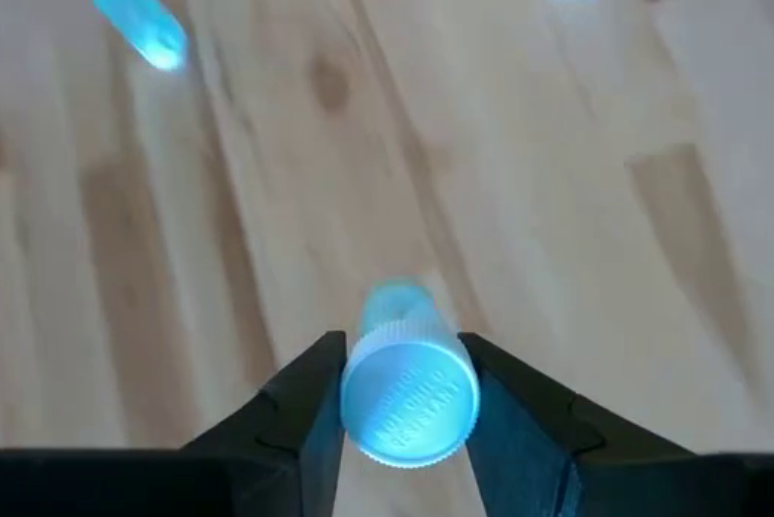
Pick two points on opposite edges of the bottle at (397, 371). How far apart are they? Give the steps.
Actual size ≈ 2.3 cm
Opposite edges: (351, 357), (479, 397)
Apparent size = √((479 − 351)² + (397 − 357)²) = 134 px
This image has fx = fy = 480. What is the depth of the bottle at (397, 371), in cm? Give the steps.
Distance = focal length × actual size / apparent size = 480 × 2.3 / 134 = 8.2 cm
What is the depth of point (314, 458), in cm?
6.5
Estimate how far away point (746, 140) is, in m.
0.207
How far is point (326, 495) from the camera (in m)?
0.077
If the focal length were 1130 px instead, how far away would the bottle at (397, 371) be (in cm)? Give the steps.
Distance = focal length × actual size / apparent size = 1130 × 2.3 / 134 = 19.4 cm
